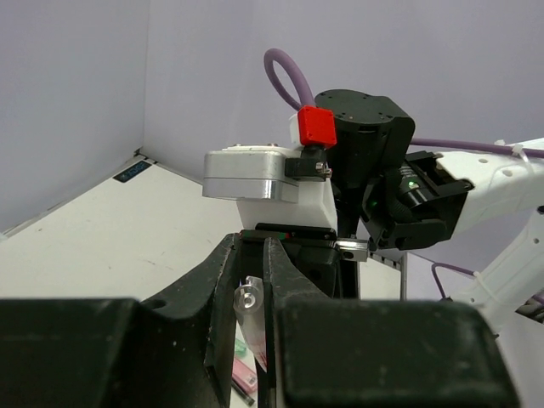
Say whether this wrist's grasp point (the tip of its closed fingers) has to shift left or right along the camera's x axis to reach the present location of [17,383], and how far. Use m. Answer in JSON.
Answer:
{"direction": "left", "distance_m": 0.017}

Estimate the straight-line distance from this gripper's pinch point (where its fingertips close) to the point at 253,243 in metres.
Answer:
0.034

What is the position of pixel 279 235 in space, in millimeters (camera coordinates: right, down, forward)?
(7, 16, 184)

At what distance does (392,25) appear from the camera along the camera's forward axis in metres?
0.585

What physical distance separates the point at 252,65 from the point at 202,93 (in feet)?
0.477

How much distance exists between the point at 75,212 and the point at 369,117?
1.949ft

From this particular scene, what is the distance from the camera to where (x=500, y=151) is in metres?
0.291

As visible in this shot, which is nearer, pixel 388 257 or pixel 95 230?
pixel 95 230

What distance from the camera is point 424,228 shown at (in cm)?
25.5

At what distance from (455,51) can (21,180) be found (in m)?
0.801

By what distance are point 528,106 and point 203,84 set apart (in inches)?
25.26

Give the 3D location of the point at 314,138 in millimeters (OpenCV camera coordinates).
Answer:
(23, -32, 155)

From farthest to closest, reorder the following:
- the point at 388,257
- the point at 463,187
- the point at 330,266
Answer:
the point at 388,257
the point at 463,187
the point at 330,266

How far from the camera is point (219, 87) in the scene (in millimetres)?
763

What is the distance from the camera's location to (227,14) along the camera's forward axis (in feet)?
2.222

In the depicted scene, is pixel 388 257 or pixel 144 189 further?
pixel 388 257

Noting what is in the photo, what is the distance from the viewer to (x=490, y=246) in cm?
75.4

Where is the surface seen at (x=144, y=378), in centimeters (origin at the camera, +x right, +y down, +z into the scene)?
(-1.6, 2.2, 4.3)

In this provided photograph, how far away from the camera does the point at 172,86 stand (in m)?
0.804

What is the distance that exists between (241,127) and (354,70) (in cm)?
28.0

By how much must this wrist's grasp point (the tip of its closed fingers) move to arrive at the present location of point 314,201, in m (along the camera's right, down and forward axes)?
(0.030, -0.020, 0.020)

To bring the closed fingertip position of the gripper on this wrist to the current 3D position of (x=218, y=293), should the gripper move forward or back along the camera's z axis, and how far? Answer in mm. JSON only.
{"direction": "back", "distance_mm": 65}

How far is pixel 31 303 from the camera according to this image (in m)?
0.035

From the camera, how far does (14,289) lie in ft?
1.578

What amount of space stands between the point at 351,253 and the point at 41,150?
639mm

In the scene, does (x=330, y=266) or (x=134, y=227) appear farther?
(x=134, y=227)

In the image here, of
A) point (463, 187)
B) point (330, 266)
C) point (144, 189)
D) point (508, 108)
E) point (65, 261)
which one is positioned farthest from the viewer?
point (144, 189)
